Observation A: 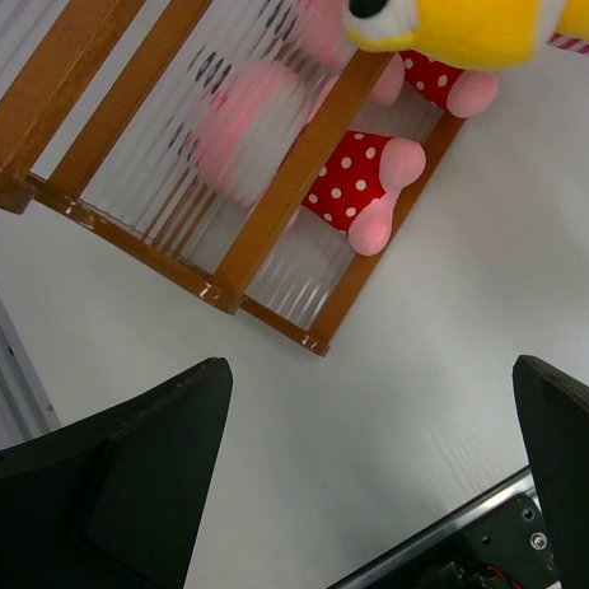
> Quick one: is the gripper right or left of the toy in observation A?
left
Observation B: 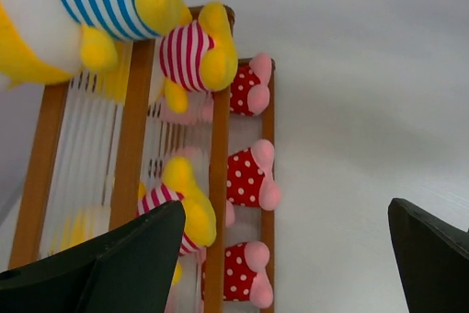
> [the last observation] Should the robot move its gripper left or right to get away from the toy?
right
